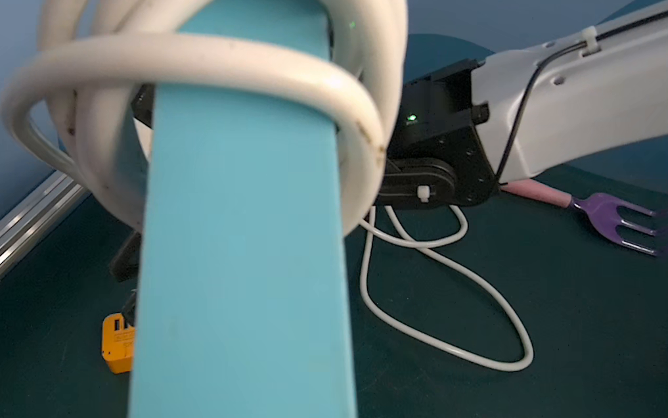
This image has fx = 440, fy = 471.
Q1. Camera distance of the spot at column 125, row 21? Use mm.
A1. approximately 69mm

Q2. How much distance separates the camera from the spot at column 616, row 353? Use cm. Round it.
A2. approximately 53cm

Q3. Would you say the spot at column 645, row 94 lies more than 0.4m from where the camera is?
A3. no

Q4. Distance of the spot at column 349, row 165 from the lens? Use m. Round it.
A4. approximately 0.08m

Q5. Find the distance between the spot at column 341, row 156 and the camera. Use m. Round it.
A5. approximately 0.08m

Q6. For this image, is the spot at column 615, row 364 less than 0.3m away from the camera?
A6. no

